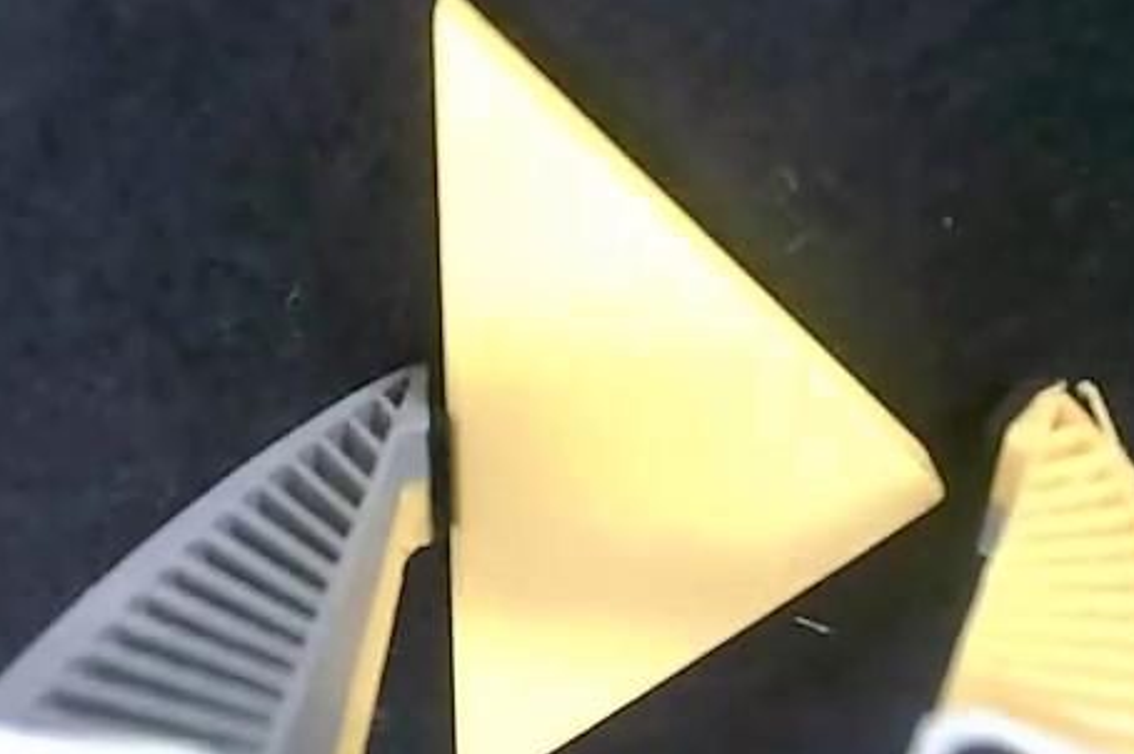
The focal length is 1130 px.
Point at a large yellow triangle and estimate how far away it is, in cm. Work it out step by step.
Position in the image: (633, 343)
Edge pixels: (447, 397), (857, 383)
Size in the image = √((857 − 447)² + (397 − 383)²) = 410 px
True size ≈ 4.3 cm
Depth = focal length × true size ÷ size in the image = 1130 × 4.3 ÷ 410 = 11.9 cm
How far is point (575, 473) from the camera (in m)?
0.12
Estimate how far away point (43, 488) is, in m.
0.13
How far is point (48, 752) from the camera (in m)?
0.07
